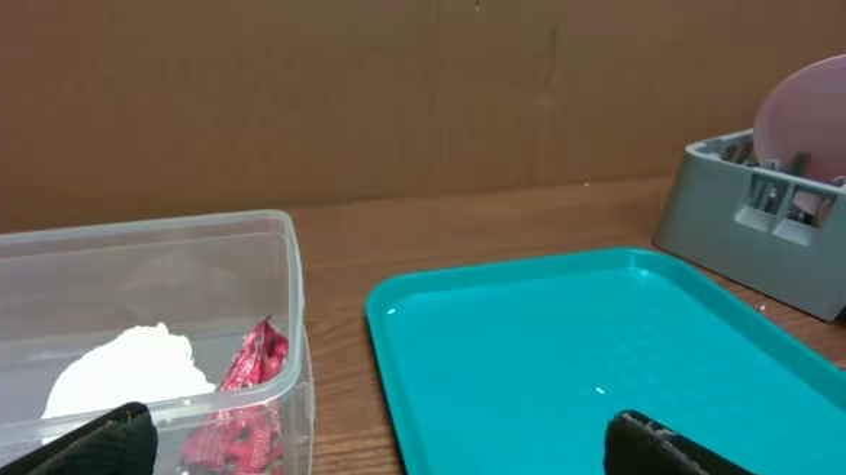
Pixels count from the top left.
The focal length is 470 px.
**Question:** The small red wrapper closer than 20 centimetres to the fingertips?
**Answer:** Yes.

